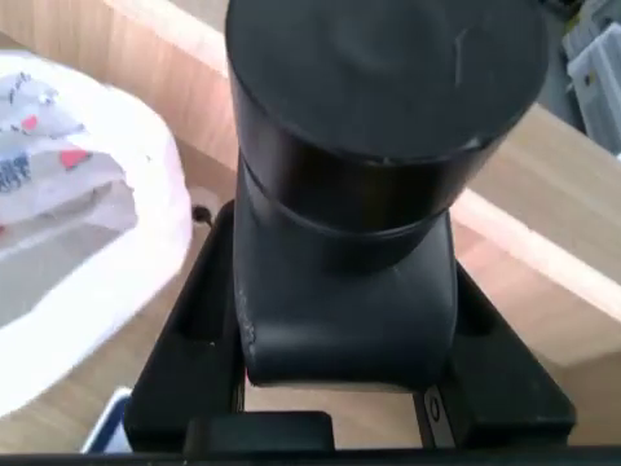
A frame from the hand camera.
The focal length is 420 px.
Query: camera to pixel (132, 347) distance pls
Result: 15.1 inches
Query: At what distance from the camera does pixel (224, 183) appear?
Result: 20.8 inches
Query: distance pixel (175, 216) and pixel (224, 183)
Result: 5.6 inches
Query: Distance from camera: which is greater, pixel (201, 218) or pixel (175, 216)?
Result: Pixel (201, 218)
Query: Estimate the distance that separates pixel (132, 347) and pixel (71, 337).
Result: 3.7 inches
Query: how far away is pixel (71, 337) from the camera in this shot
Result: 11.6 inches
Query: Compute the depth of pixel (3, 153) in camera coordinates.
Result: 13.6 inches
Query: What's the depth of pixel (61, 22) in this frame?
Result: 16.9 inches
